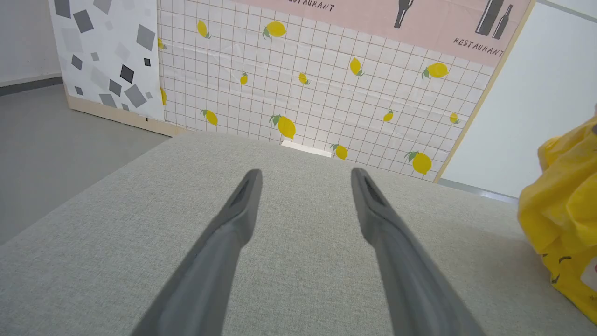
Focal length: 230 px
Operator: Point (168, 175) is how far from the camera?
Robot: 337 millimeters
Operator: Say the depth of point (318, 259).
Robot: 247 millimeters
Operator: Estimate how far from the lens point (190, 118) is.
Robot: 1048 millimeters
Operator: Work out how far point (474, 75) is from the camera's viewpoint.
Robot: 777 millimeters
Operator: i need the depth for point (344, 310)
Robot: 206 millimeters
